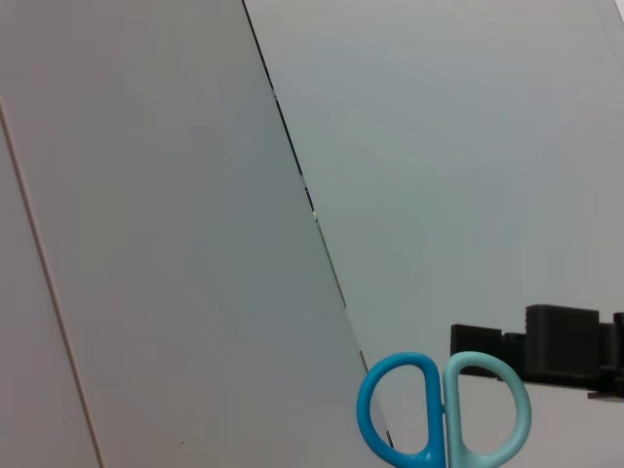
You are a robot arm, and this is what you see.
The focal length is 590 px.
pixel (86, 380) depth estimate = 43.0 cm
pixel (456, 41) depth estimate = 69.2 cm
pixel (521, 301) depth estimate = 67.0 cm
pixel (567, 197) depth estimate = 64.3 cm
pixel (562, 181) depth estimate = 64.5 cm
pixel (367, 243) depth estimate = 75.5 cm
